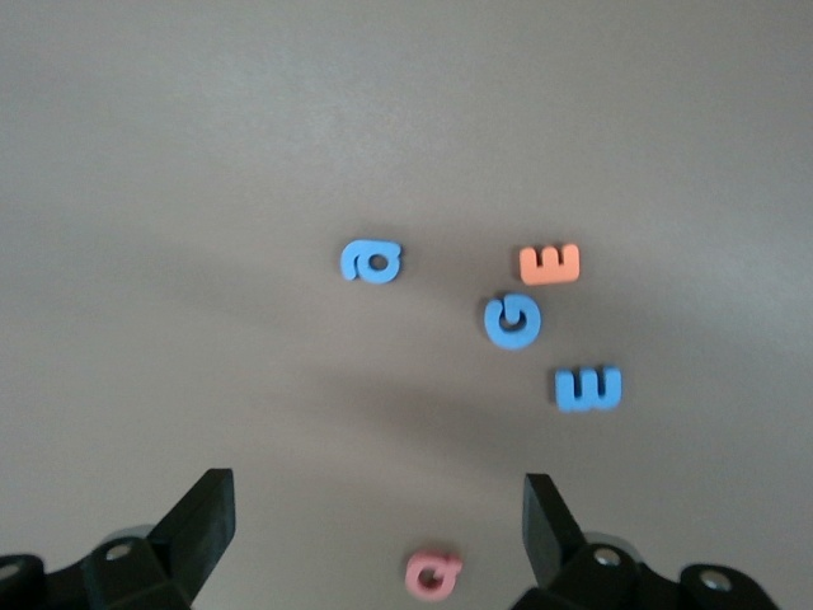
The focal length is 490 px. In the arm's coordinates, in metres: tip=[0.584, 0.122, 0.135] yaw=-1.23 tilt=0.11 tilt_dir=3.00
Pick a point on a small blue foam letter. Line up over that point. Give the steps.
Small blue foam letter: pixel (360, 253)
Going straight down, the gripper lands at: (405, 369)
Offset right in the image ≈ -0.023 m
Offset up in the image ≈ 0.072 m
Image right, in the arm's axes = (cos(yaw), sin(yaw)) = (cos(-1.23), sin(-1.23)) = (0.334, -0.942)
Image up, in the arm's axes = (-sin(yaw), cos(yaw)) = (0.942, 0.334)
Move = offset right * image right + offset up * image up = -0.023 * (0.334, -0.942) + 0.072 * (0.942, 0.334) = (0.060, 0.046) m
Goal = tip + move = (0.584, 0.122) + (0.060, 0.046) = (0.644, 0.168) m
Length of the move = sqrt(0.060^2 + 0.046^2) = 0.076 m
Already lined up (within 0.02 m)? 0.076 >= 0.02, so no
